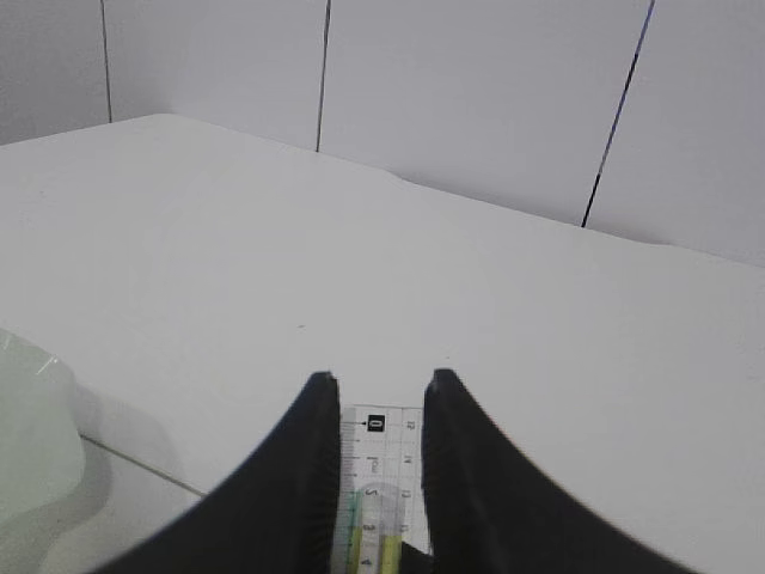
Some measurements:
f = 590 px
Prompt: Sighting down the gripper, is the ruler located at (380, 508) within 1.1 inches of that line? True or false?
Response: false

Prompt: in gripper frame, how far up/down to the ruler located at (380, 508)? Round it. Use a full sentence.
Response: In the gripper's frame, the vertical correction needed to align with the ruler located at (380, 508) is 7 centimetres down.

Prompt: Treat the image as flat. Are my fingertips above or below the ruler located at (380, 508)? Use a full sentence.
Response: The fingertips appear above the ruler located at (380, 508) in the image.

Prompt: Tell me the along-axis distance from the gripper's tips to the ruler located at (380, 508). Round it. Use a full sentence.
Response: In the pointing direction, the distance still to close between the jaws and the ruler located at (380, 508) is 3 centimetres.

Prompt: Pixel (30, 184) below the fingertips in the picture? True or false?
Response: False.

